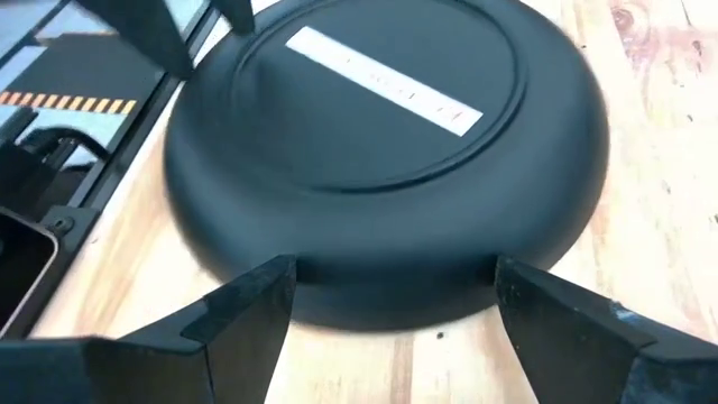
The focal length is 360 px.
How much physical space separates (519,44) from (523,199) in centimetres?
7.0

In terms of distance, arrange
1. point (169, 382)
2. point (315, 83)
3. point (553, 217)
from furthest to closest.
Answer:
1. point (315, 83)
2. point (553, 217)
3. point (169, 382)

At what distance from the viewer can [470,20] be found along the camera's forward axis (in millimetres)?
156

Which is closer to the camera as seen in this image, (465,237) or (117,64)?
(465,237)

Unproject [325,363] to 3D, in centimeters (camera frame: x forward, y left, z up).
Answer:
(11.6, 1.1, -5.1)

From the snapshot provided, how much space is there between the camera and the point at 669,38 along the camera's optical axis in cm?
17.2

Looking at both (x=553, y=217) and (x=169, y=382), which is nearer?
(x=169, y=382)

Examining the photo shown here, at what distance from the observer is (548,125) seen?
12.3cm

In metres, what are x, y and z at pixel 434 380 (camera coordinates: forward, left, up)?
(0.109, -0.022, -0.054)

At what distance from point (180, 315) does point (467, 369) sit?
3.30 inches

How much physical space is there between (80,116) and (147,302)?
5.09 inches

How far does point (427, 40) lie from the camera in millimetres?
152

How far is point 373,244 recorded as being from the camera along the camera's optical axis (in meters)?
0.108

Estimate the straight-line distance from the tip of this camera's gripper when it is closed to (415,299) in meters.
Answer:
0.012

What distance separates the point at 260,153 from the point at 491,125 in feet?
0.268

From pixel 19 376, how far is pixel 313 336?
9.2 cm

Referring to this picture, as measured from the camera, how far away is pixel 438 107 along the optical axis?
131 mm

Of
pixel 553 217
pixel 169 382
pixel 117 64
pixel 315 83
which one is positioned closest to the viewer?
pixel 169 382

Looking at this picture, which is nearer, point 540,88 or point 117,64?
point 540,88

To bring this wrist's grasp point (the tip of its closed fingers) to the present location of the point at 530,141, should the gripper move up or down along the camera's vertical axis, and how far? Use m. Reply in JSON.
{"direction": "up", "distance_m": 0.039}

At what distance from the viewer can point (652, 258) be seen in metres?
0.119

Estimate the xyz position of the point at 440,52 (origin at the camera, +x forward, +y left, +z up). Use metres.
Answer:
(0.147, -0.032, 0.062)

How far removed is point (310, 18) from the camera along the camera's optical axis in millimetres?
171

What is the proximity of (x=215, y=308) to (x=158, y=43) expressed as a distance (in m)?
0.159

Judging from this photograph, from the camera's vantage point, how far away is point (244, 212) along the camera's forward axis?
119 mm

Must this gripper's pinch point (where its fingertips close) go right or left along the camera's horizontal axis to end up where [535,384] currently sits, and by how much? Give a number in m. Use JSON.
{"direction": "right", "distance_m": 0.031}

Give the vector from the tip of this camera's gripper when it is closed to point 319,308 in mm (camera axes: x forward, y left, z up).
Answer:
(5, 24, -15)
